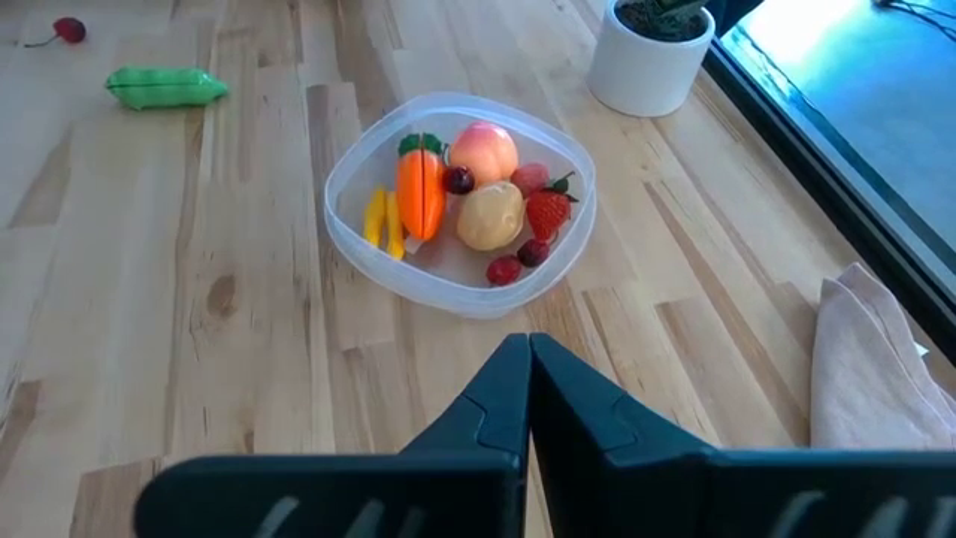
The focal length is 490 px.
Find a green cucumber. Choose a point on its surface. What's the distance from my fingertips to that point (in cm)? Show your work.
Where the fingertips would meet: pixel (530, 355), depth ≈ 10.9 cm
Green cucumber: pixel (166, 87), depth ≈ 41.6 cm
Ahead = object depth - fingertip depth = 41.6 - 10.9 = 30.7 cm
Right of the fingertips ≈ -28.6 cm
Down from the fingertips ≈ -17.9 cm
Total distance = √(ahead² + right² + down²) = √(30.7² + (-28.6)² + (-17.9)²) = 45.6 cm
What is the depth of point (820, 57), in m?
2.09
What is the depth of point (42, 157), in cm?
38.9
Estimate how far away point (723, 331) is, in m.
0.35
